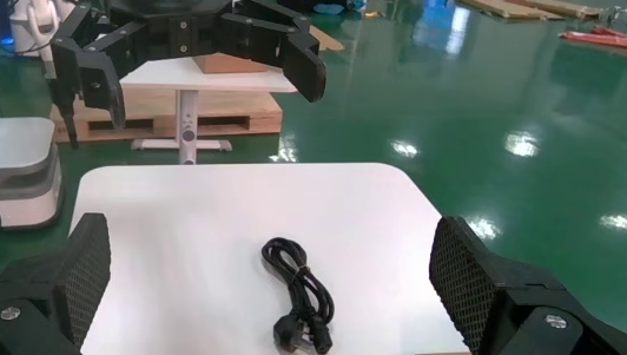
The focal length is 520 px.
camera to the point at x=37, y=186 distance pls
~1.894 metres

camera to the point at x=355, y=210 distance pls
~0.894 metres

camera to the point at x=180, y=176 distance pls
~0.937 metres

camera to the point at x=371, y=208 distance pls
~0.904 metres

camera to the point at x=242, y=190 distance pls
~0.915 metres

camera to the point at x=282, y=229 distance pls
~0.829 metres

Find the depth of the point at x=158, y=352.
~0.591 metres

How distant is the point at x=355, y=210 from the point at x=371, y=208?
~0.030 metres

